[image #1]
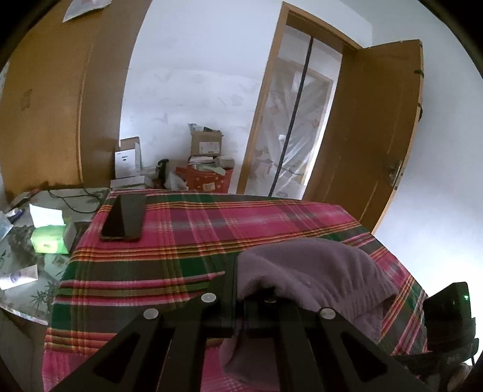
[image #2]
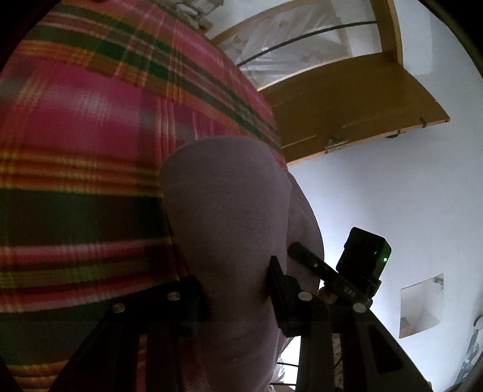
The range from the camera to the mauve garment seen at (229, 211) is 4.0 in.
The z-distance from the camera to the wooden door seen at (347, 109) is 43.4 in.
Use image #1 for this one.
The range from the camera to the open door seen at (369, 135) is 43.1 in.
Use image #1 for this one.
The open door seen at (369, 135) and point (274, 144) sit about 34.6 in from each other.
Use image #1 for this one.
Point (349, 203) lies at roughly 49.9 in from the camera.
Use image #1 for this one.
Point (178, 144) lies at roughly 48.2 in from the camera.
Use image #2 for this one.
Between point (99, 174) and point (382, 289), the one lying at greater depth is point (382, 289).
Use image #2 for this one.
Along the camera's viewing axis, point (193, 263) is 3.7 in out.
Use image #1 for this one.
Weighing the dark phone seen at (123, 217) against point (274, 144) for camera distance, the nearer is the dark phone seen at (123, 217).
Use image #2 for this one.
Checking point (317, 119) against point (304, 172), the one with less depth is point (317, 119).
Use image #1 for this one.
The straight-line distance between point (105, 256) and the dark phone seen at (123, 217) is 4.0 in.
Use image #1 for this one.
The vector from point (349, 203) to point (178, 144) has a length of 52.8 in.
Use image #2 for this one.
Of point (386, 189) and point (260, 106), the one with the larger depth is point (386, 189).
